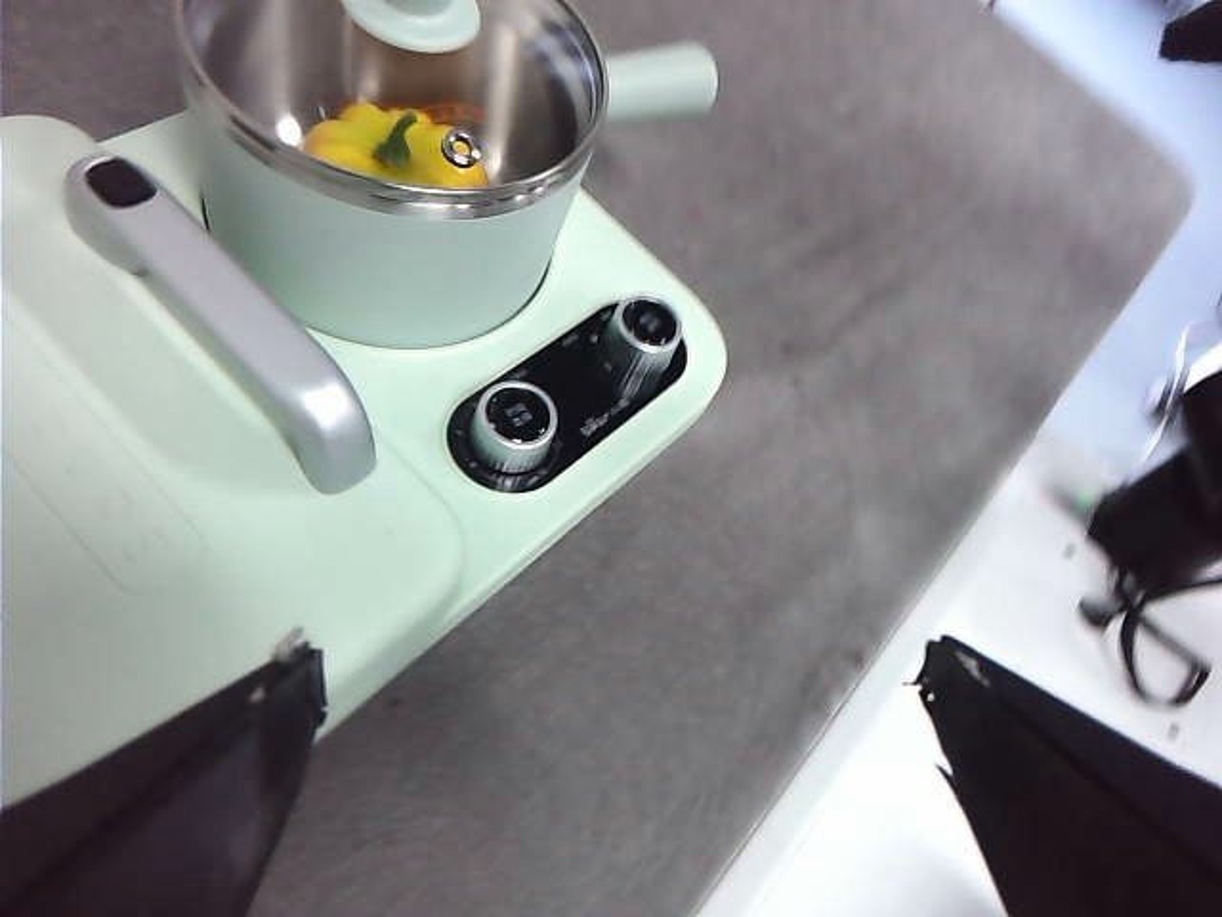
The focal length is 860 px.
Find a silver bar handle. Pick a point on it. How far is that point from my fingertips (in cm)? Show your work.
Where the fingertips would meet: at (632, 667), depth ≈ 12.3 cm
Silver bar handle: at (230, 316), depth ≈ 27.8 cm
Ahead = object depth - fingertip depth = 27.8 - 12.3 = 15.5 cm
Right of the fingertips ≈ -12.7 cm
Down from the fingertips ≈ -7.5 cm
Distance = √(ahead² + right² + down²) = √(15.5² + (-12.7)² + (-7.5)²) = 21.4 cm
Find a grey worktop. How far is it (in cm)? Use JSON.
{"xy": [862, 344], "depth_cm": 54.1}
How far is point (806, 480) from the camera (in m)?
0.476
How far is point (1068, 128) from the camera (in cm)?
74.2
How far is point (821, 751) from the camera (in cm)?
40.3
